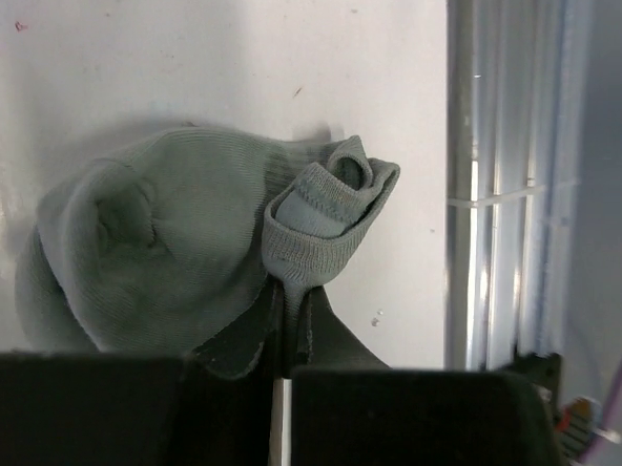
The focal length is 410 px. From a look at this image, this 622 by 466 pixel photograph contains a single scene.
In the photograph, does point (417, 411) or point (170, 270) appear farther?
point (170, 270)

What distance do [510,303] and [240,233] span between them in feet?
0.571

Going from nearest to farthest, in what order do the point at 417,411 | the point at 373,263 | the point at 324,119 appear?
the point at 417,411 < the point at 324,119 < the point at 373,263

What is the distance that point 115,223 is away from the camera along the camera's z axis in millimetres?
116

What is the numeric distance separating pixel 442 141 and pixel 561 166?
92 mm

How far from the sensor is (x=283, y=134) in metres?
0.148

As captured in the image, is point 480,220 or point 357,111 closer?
point 357,111

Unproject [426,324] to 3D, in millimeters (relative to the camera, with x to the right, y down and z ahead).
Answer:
(58, 46, 204)

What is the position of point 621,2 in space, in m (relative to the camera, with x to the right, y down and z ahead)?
(0.179, -0.133, 0.235)

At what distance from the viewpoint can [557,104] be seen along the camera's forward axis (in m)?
0.222

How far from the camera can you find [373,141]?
0.553ft

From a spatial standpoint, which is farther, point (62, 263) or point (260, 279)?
point (260, 279)

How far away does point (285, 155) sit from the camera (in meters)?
0.142

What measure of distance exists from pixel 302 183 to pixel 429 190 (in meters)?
0.084

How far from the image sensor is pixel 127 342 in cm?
11.6

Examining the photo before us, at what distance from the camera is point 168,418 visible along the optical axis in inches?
1.26

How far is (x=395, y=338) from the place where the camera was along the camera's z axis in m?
0.195

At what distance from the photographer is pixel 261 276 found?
0.141 metres

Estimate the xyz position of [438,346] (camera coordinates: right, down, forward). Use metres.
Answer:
(0.067, 0.059, 0.212)

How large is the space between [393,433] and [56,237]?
10.6cm

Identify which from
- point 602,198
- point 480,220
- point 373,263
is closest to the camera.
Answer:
point 373,263

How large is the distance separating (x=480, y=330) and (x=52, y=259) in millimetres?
206

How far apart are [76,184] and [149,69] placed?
0.042m
